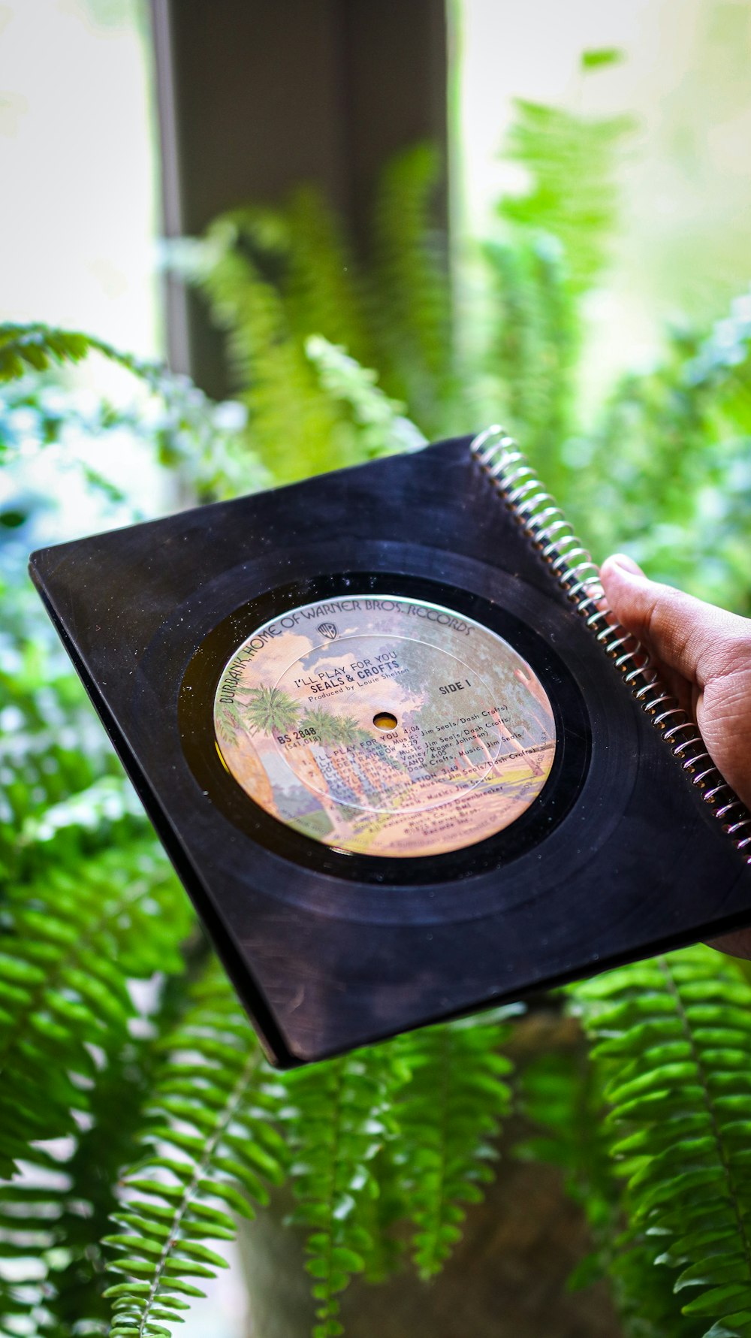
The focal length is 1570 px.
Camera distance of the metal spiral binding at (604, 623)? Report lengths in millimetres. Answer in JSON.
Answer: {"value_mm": 478}
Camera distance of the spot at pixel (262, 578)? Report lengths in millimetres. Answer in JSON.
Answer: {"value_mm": 471}
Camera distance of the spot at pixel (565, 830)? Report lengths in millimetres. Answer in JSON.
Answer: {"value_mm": 421}
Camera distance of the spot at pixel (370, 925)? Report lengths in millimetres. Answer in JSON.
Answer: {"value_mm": 398}
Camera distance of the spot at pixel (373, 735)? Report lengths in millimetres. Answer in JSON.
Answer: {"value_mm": 439}
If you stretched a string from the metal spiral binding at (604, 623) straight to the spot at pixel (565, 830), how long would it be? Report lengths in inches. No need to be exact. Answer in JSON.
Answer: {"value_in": 3}
